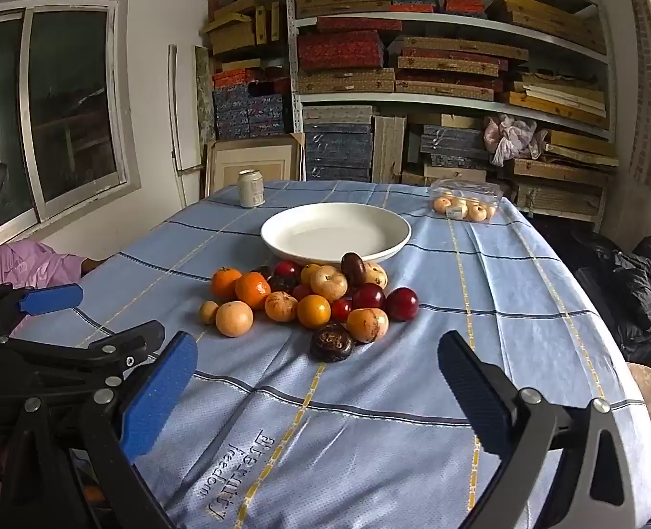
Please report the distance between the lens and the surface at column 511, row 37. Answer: About 995 millimeters from the camera.
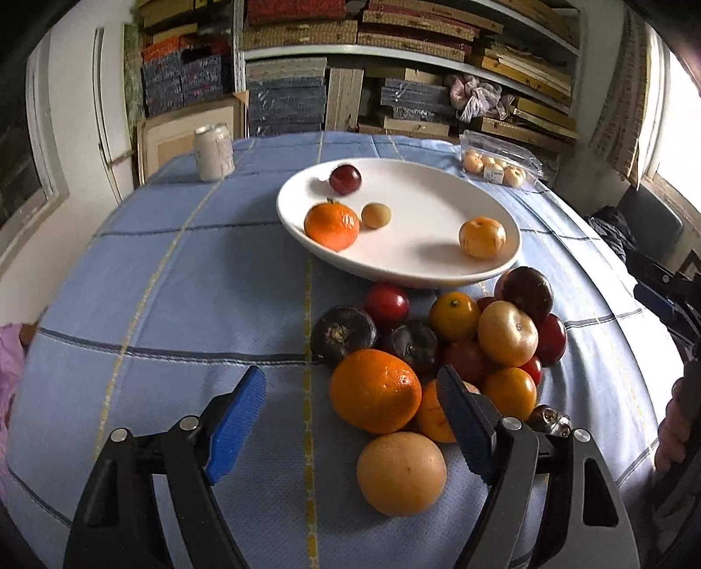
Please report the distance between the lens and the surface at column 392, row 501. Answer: About 95 millimeters from the camera.
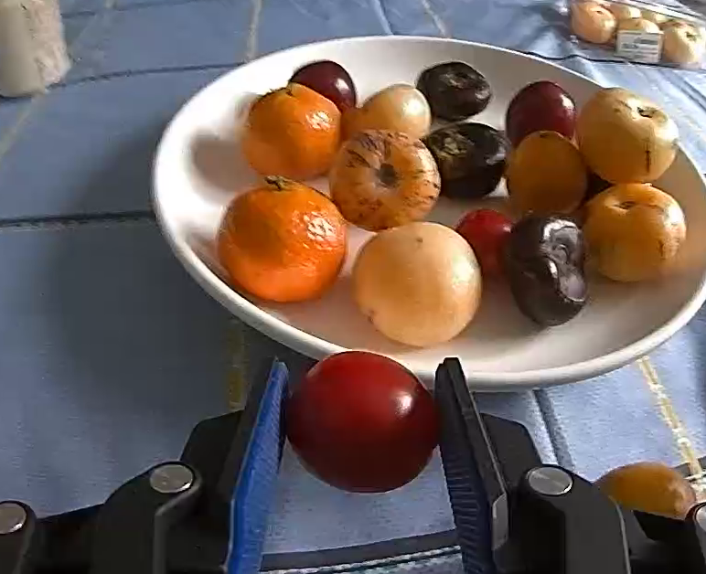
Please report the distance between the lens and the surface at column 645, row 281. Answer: About 209 millimeters from the camera.
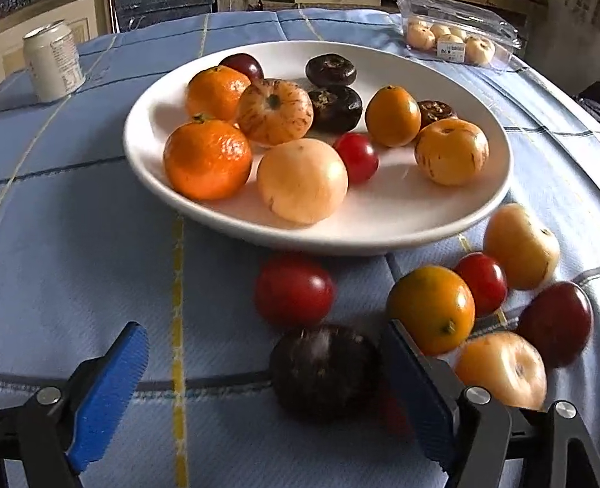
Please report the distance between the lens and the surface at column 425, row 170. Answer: About 188 millimeters from the camera.
